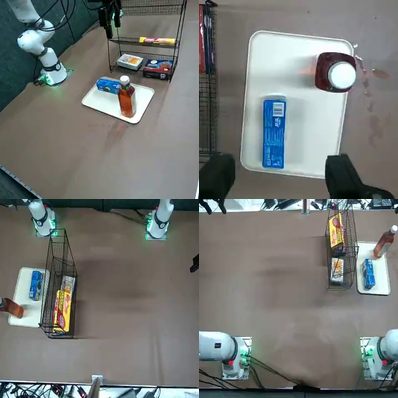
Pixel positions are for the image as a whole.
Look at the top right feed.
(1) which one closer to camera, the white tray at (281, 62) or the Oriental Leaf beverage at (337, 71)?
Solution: The Oriental Leaf beverage.
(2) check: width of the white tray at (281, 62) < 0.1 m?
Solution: No.
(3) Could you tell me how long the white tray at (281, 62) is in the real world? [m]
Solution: Approximately 0.385 m.
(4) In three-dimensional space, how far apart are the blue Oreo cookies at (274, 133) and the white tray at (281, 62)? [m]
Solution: Approximately 0.181 m.
